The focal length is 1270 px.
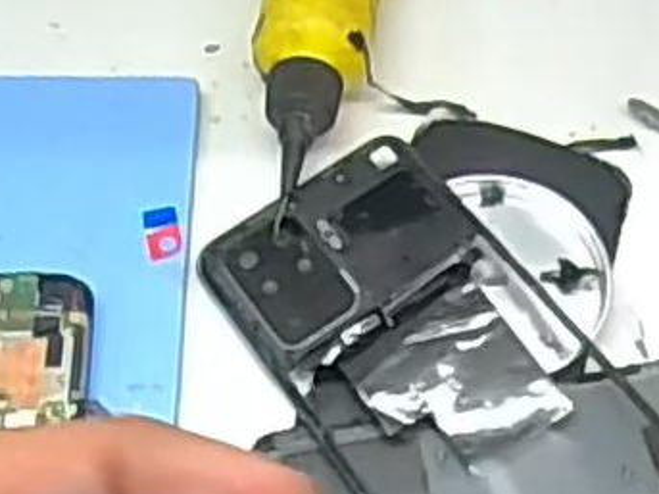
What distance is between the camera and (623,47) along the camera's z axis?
1.371ft

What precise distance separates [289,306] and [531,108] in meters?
0.109

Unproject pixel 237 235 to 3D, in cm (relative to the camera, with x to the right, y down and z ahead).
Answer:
(-2.6, -0.3, 36.2)

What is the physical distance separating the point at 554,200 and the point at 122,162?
0.423 ft

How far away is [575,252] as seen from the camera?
1.198ft

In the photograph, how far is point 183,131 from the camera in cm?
38.7

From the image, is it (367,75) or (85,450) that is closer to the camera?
(85,450)

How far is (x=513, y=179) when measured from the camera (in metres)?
0.379

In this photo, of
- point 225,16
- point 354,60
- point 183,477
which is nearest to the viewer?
point 183,477

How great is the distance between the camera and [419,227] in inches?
14.21

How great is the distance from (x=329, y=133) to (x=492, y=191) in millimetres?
52

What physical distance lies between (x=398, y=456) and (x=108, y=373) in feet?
0.262

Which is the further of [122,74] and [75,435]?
[122,74]

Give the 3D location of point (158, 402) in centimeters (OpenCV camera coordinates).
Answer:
(-4.5, 4.1, 33.9)

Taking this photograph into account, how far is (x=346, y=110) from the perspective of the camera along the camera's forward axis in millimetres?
388

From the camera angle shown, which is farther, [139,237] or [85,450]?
[139,237]

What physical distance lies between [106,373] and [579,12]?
0.664ft

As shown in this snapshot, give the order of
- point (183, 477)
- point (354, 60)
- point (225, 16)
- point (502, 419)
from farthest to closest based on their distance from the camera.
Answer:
point (225, 16) → point (354, 60) → point (502, 419) → point (183, 477)

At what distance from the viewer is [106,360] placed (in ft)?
1.128

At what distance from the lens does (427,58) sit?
411 millimetres

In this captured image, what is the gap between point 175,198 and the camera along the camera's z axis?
0.373 meters

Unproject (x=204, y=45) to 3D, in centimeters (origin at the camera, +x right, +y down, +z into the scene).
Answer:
(-4.1, -6.6, 41.5)

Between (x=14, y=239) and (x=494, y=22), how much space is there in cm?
17.3
